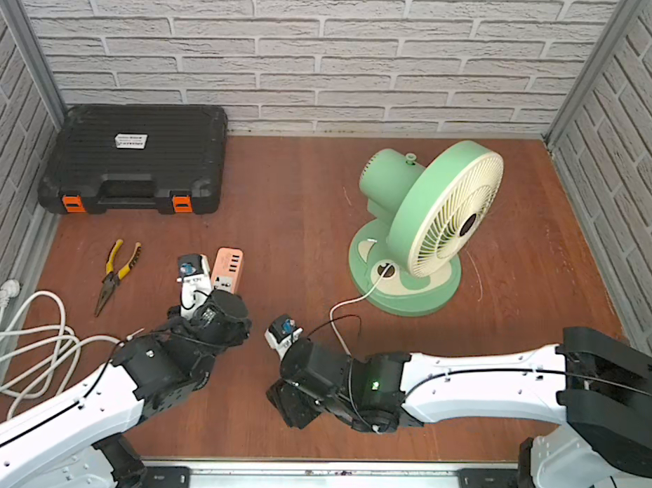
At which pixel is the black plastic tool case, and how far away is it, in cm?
(166, 156), 110.3 cm
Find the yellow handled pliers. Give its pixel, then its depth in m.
(111, 278), 0.977 m
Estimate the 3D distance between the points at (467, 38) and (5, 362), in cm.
108.0
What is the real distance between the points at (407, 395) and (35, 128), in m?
0.945
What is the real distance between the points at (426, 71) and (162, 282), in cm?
71.9
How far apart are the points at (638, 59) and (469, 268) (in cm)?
51.5
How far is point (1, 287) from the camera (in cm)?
98.8
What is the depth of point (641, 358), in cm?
47.7
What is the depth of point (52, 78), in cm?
112.3
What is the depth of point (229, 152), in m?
1.202
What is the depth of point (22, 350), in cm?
87.5
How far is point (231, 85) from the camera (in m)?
1.160
